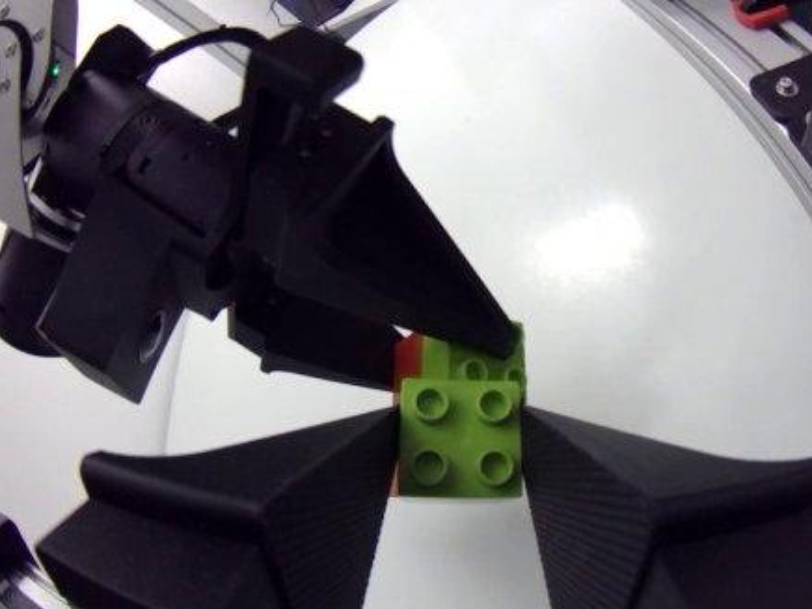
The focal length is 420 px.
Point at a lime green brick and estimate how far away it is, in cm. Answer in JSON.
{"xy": [460, 416], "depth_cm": 10.1}
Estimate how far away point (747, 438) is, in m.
0.156
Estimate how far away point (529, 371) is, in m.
0.244
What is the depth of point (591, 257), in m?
0.248
